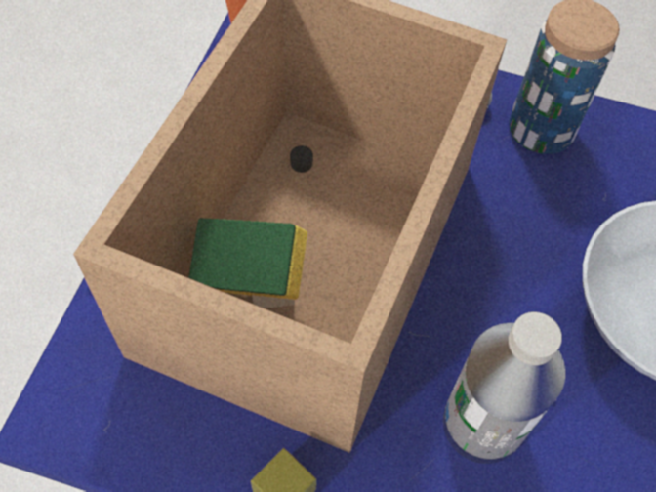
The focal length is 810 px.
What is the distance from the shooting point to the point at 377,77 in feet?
2.304

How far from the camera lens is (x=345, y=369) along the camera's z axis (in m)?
0.493

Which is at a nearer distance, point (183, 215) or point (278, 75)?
point (183, 215)

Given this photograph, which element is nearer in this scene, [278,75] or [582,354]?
[582,354]

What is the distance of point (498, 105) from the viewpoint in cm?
81.3

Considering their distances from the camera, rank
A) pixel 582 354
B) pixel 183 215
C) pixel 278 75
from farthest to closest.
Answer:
pixel 278 75
pixel 582 354
pixel 183 215

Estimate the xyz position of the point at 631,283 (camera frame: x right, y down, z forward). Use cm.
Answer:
(26.8, 3.3, 70.9)

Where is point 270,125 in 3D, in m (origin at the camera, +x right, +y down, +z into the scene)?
(-0.054, -0.114, 0.766)

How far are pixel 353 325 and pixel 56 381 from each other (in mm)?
244

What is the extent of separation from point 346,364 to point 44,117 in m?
1.237

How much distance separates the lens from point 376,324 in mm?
501

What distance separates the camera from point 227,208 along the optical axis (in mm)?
736

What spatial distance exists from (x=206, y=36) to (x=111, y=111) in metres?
0.261

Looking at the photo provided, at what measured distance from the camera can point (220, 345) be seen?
0.549 m

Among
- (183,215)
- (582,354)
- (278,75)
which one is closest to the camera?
(183,215)

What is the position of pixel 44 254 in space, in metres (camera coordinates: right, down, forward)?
(-0.485, 0.014, 1.402)

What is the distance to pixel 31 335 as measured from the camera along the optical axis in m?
1.326

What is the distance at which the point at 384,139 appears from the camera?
2.520ft

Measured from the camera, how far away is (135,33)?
1.666 metres

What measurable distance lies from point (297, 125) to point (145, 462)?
34.5 cm

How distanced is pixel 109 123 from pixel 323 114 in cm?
88.1

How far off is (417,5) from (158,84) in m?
0.576

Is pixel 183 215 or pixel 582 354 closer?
pixel 183 215
